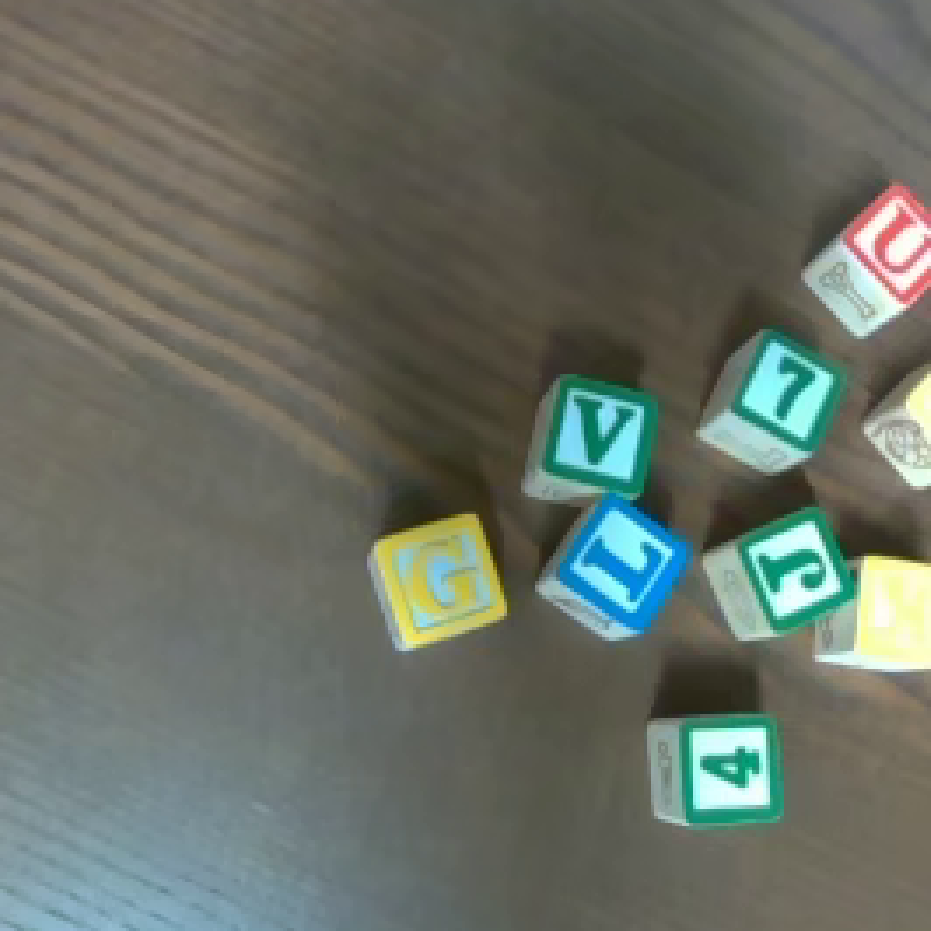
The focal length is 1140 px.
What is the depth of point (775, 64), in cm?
38.2
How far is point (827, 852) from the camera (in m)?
0.36
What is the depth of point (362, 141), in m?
0.35
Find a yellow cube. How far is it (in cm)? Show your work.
Pixel: (883, 631)
Opposite edges: (879, 670), (890, 558)
Apparent size = √((890 - 879)² + (670 - 558)²) = 113 px
Physical size ≈ 3.4 cm
Distance from the camera = focal length × physical size / apparent size = 1140 × 3.4 / 113 = 34.3 cm
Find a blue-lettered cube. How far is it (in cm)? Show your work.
Pixel: (610, 579)
Opposite edges: (580, 622), (648, 520)
Apparent size = √((648 - 580)² + (622 - 520)²) = 123 px
Physical size ≈ 3.5 cm
Distance from the camera = focal length × physical size / apparent size = 1140 × 3.5 / 123 = 32.4 cm
